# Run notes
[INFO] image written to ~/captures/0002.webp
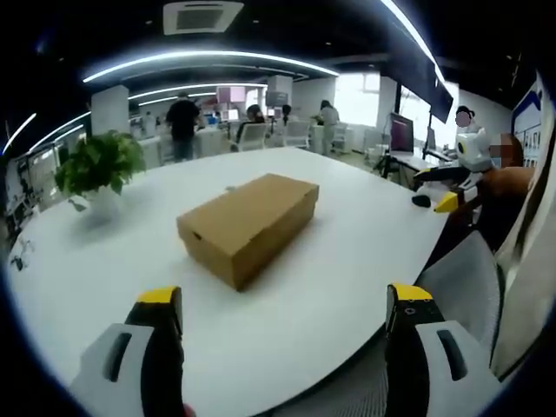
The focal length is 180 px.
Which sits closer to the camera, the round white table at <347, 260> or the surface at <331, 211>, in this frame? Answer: the round white table at <347, 260>
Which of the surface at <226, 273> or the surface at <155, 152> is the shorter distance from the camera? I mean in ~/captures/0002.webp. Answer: the surface at <226, 273>
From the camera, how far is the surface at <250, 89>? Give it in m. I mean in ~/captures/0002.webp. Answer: 5.38 m
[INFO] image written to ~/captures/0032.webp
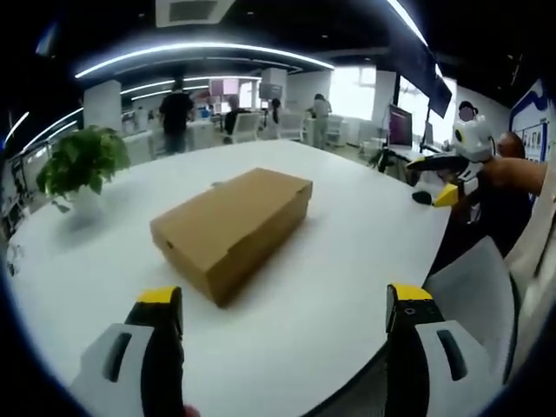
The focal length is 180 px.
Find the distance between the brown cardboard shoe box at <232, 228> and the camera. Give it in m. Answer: 0.25 m
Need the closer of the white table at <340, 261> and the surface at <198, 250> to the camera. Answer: the surface at <198, 250>
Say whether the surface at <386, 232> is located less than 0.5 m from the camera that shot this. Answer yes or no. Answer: yes
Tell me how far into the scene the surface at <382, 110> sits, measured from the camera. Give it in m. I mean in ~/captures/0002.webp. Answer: 4.04 m
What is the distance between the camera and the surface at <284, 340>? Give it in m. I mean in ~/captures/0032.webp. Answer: 0.19 m
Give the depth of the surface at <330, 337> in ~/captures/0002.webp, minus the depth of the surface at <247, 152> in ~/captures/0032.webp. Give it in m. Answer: -0.72 m
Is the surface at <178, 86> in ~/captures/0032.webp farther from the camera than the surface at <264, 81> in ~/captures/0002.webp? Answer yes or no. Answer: no
